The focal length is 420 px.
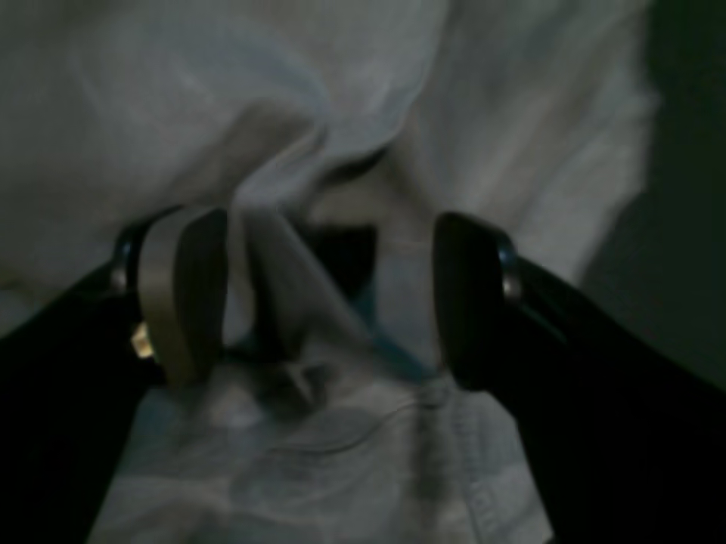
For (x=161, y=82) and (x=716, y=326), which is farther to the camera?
(x=716, y=326)

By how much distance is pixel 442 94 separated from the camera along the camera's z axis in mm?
124

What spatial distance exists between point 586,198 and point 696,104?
0.043 meters

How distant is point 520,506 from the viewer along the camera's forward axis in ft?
0.511

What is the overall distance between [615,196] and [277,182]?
0.360 ft

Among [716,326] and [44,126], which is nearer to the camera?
[44,126]

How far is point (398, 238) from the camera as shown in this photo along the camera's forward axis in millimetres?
132

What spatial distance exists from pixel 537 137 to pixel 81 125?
136 millimetres

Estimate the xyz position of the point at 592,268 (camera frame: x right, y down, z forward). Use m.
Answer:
(0.077, -0.001, 0.147)

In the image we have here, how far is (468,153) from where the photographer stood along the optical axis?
13.0 cm

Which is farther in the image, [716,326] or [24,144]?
[716,326]

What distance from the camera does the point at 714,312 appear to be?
15.9cm

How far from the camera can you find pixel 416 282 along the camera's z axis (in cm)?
13.5

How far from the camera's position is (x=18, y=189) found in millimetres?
104

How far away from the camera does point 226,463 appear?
125mm

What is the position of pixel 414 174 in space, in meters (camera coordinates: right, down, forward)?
(0.015, -0.029, 0.125)

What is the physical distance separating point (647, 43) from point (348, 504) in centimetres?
17.0

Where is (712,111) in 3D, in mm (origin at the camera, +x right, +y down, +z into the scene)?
(109, -51, 140)

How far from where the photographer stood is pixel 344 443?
13.0 centimetres

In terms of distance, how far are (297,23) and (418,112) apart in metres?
0.041

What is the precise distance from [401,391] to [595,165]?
0.094m
